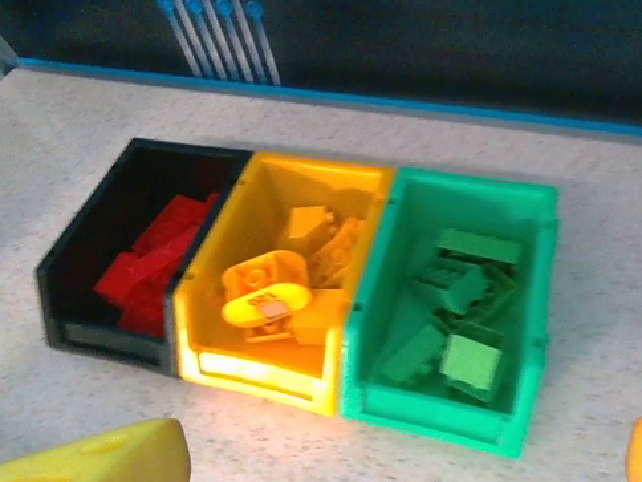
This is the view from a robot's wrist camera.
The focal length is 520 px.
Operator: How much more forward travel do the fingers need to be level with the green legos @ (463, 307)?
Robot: 23.8 cm.
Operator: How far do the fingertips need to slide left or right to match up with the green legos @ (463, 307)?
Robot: Right by 4.2 cm.
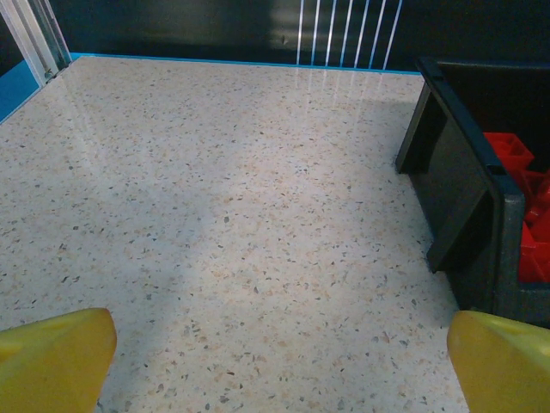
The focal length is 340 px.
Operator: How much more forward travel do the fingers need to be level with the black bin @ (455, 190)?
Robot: 10.9 cm.
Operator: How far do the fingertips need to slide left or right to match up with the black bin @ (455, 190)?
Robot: Right by 10.1 cm.
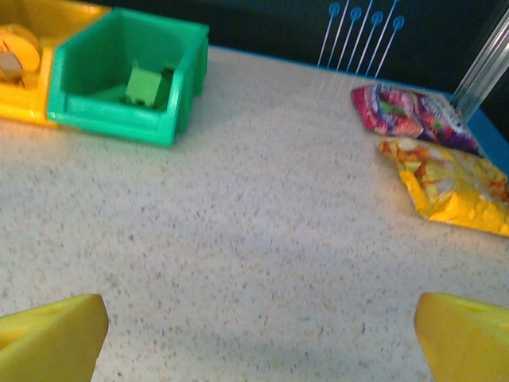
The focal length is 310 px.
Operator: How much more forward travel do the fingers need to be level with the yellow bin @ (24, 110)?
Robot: 22.0 cm.
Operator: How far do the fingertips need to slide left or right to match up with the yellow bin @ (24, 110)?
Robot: Left by 21.6 cm.
